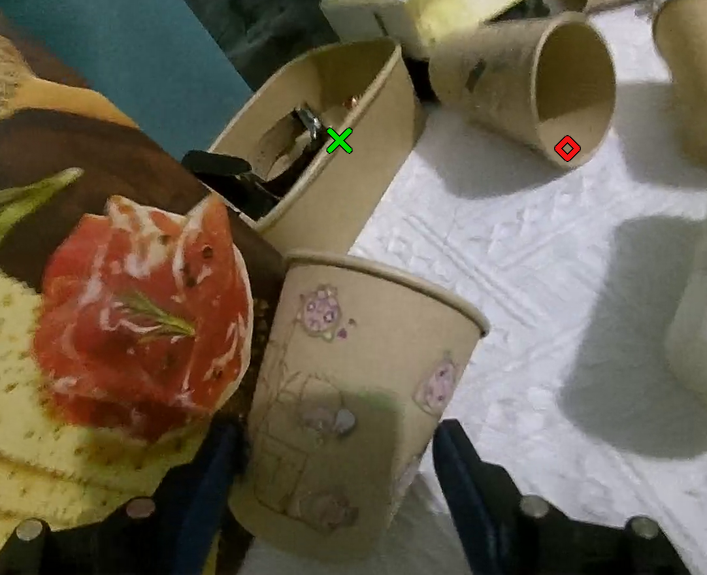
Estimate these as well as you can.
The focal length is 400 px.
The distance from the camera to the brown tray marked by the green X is twenty centimetres.
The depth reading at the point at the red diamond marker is nineteen centimetres.
